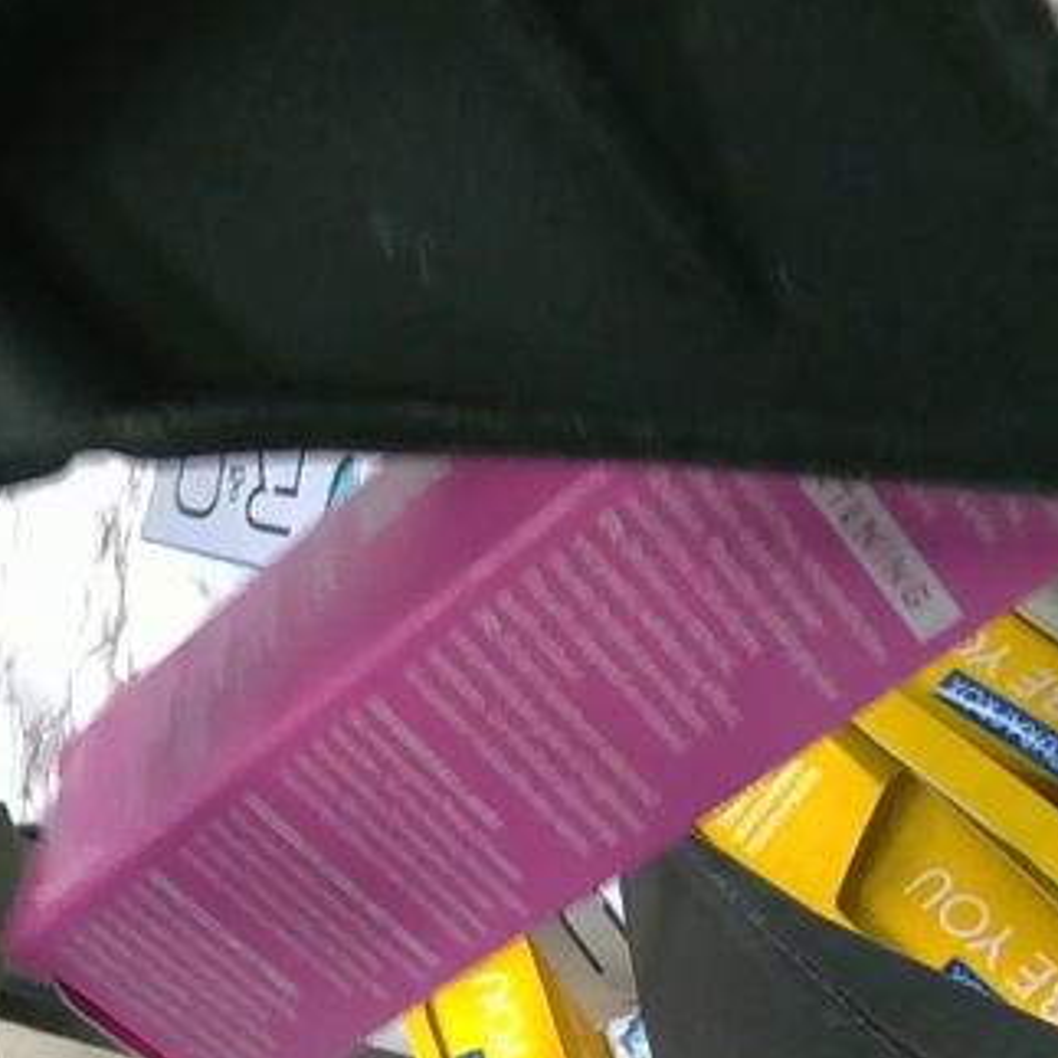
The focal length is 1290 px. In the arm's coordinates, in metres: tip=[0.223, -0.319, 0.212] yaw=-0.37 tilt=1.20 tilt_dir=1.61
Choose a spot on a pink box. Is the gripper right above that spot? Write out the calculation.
Pink box: pixel (506, 669)
Where the gripper would land: (304, 845)
Error right in the image ≈ 0.044 m
Error up in the image ≈ 0.014 m
Image right, in the arm's axes = (cos(yaw), sin(yaw)) = (cos(-0.37), sin(-0.37)) = (0.932, -0.362)
Image up, in the arm's axes = (-sin(yaw), cos(yaw)) = (0.362, 0.932)
Move = error right × image right + error up × image up = 0.044 × (0.932, -0.362) + 0.014 × (0.362, 0.932) = (0.046, -0.003) m
Goal = tip + move = (0.223, -0.319) + (0.046, -0.003) = (0.269, -0.322) m
Length of the move = √(0.046² + (-0.003)²) = 0.046 m
Lined up (within 0.02 m)? 0.046 ≥ 0.02, so no
